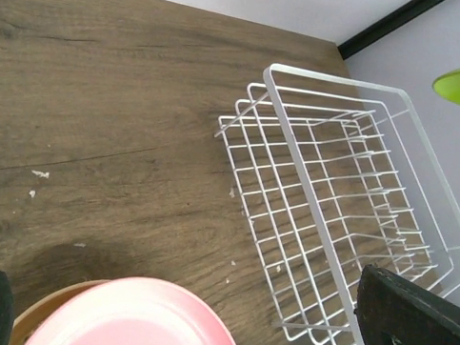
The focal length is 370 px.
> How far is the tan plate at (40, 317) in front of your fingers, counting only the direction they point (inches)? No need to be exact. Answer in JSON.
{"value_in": 5}
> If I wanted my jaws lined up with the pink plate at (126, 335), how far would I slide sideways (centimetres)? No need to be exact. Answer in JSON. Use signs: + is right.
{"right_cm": -4}
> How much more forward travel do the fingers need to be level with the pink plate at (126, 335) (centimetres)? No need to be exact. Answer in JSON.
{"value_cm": 13}
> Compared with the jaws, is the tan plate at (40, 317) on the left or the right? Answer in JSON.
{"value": "left"}
